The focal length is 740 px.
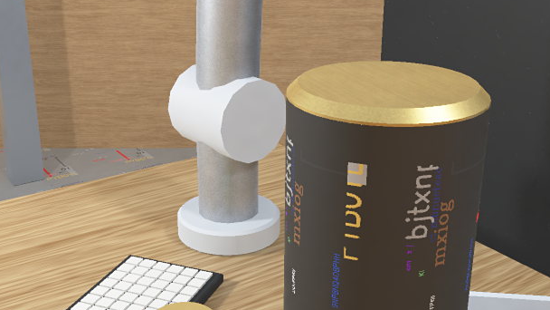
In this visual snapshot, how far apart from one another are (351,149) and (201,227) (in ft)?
2.365

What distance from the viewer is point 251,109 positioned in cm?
90.2

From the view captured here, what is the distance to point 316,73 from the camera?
0.937 ft

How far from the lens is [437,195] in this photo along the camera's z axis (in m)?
0.253

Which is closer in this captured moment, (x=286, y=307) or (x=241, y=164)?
(x=286, y=307)

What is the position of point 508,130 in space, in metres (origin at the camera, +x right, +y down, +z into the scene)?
(0.391, -0.040, 1.258)

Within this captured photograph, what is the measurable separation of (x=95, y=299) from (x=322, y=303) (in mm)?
597

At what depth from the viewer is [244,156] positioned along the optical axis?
3.004 feet

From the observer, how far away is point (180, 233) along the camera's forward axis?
3.223ft

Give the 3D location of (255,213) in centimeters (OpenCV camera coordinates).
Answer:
(-2.6, 7.8, 98.6)

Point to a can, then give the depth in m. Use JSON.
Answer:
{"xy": [381, 217], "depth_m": 0.253}

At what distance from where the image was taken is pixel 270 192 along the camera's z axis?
1.145m

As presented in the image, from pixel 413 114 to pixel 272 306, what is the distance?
62.9cm

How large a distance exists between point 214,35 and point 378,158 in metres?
0.662

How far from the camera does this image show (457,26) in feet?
4.284

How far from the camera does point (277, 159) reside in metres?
1.277
